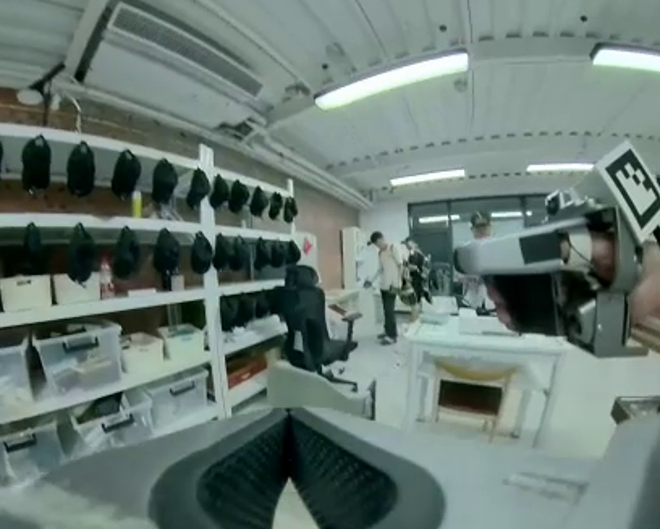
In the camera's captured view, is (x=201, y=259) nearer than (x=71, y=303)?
No

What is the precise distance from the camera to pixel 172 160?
3.916 ft

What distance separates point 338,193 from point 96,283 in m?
3.87

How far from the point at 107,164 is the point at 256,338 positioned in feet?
5.17

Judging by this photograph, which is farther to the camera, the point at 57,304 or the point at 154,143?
the point at 154,143

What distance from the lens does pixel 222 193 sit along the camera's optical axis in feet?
4.90

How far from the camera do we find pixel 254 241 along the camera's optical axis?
72.92 inches

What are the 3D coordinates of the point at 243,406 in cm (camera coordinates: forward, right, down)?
(169.1, -66.6, 115.6)

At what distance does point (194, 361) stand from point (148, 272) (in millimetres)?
801

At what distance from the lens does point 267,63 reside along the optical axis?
1.68 metres

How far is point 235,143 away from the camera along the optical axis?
2.24 metres

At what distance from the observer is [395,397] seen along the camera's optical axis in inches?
76.93

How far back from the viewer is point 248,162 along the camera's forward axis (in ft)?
8.63

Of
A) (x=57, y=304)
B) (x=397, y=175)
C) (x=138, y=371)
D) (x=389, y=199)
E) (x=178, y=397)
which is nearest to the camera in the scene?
(x=57, y=304)

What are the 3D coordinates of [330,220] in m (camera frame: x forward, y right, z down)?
(4.370, 0.024, -0.777)

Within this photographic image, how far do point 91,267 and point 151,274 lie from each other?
0.78 meters

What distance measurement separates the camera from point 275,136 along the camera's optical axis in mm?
2874

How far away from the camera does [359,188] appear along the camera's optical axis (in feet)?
16.08

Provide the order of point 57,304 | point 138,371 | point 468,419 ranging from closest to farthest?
point 57,304, point 138,371, point 468,419

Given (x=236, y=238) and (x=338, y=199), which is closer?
(x=236, y=238)

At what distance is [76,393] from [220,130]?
240.6 centimetres

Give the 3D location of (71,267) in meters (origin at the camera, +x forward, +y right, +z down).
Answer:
(0.696, -1.092, -0.011)

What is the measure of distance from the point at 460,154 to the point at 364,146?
130.6 centimetres
